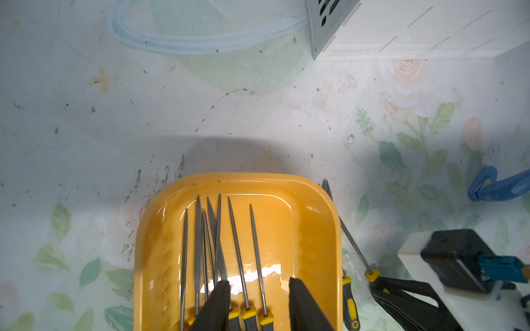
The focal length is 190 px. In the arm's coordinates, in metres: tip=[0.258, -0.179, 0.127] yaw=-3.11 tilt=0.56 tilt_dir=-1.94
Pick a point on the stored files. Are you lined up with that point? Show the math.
Stored files: at (238, 243)
Where the gripper would land: (234, 230)
Error right in the picture ≈ 0.005 m
Error up in the picture ≈ -0.014 m
Picture right, in the arm's axes = (cos(yaw), sin(yaw)) = (cos(-3.11), sin(-3.11)) = (-1.000, -0.032)
Picture up, in the arm's axes = (-sin(yaw), cos(yaw)) = (0.032, -1.000)
Move = error right × picture right + error up × picture up = 0.005 × (-1.000, -0.032) + (-0.014) × (0.032, -1.000) = (-0.005, 0.014) m
New position = tip + move = (0.258, -0.179) + (-0.005, 0.014) = (0.253, -0.165) m
Length of the move = √((-0.005)² + 0.014²) = 0.015 m
Lined up (within 0.02 m)? 0.015 < 0.02, so yes
